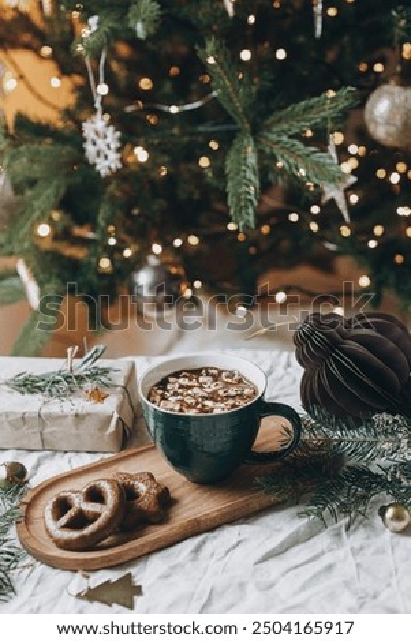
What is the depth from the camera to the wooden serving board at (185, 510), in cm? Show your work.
Edge pixels: (16, 533), (286, 435)
Real span across the view ≈ 29.1 cm
Span in pixels = √((286 - 16)² + (533 - 435)²) = 287 px
Focal length ≈ 760 px
Depth = focal length · real span / span in pixels = 760 · 29.1 / 287 = 77.1 cm
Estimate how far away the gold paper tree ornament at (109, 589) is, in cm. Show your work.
Edge pixels: (76, 597), (133, 576)
Real span across the view ≈ 5.4 cm
Span in pixels = √((133 - 76)² + (597 - 576)²) = 61 px
Depth = focal length · real span / span in pixels = 760 · 5.4 / 61 = 67.3 cm
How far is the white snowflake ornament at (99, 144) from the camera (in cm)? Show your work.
Edge pixels: (98, 112), (102, 177)
Real span across the view ≈ 12.4 cm
Span in pixels = √((102 - 98)² + (177 - 112)²) = 65 px
Depth = focal length · real span / span in pixels = 760 · 12.4 / 65 = 145.0 cm
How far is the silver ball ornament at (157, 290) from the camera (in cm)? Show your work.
Edge pixels: (153, 254), (153, 319)
Real span across the view ≈ 14.5 cm
Span in pixels = 319 - 254 = 65 px
Depth = focal length · real span / span in pixels = 760 · 14.5 / 65 = 169.5 cm
